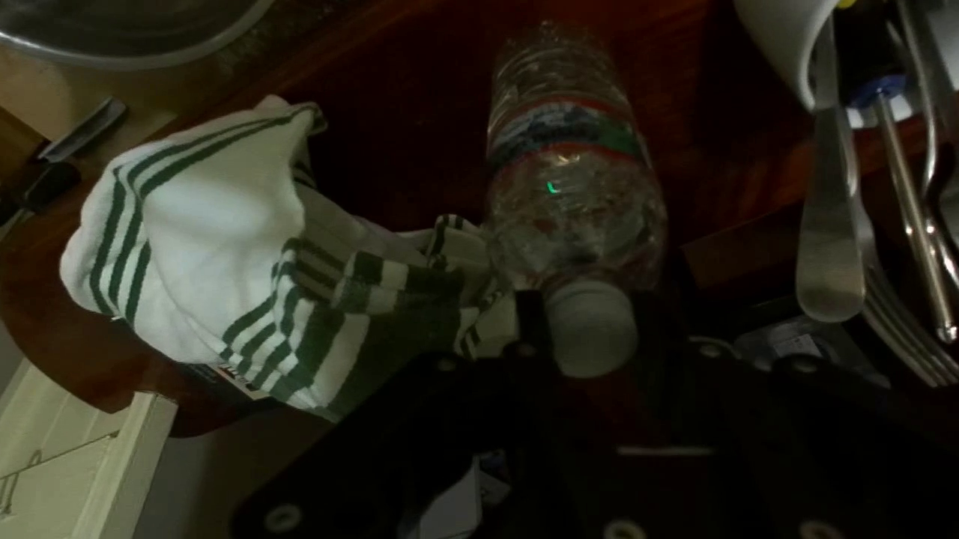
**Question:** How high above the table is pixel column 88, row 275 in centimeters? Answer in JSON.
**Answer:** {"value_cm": 4.8}

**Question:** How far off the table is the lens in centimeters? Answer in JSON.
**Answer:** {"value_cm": 30.7}

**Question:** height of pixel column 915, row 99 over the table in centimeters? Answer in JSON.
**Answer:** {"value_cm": 10.1}

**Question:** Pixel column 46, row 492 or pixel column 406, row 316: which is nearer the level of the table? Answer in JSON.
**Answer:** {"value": "pixel column 46, row 492"}

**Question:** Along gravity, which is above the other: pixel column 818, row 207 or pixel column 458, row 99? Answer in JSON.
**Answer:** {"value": "pixel column 818, row 207"}

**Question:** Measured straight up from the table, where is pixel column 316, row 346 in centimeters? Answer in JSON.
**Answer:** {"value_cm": 17.0}

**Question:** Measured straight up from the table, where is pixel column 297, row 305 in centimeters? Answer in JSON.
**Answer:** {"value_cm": 16.3}

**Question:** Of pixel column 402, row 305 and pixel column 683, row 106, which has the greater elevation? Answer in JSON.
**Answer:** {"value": "pixel column 402, row 305"}

